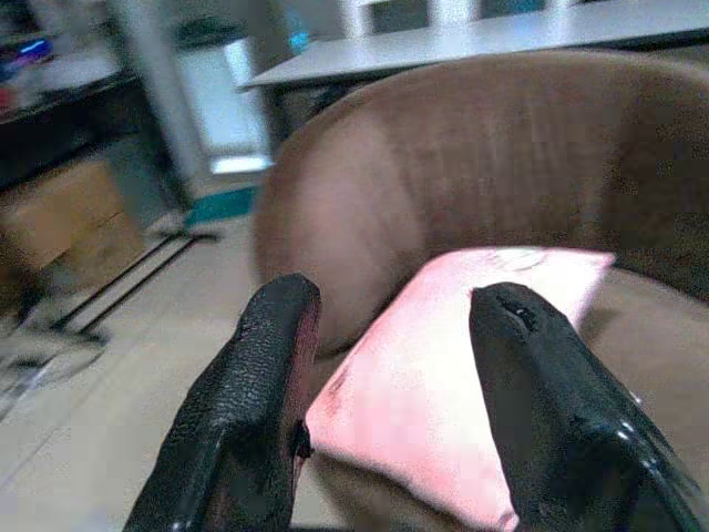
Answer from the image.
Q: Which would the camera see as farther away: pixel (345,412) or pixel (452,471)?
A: pixel (345,412)
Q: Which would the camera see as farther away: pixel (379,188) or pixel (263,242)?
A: pixel (379,188)
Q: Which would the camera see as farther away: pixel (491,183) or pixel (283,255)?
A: pixel (491,183)
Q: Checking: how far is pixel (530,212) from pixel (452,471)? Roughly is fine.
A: about 55 centimetres
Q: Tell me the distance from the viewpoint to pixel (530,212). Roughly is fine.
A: about 83 centimetres
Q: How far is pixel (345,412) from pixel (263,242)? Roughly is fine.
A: about 29 centimetres
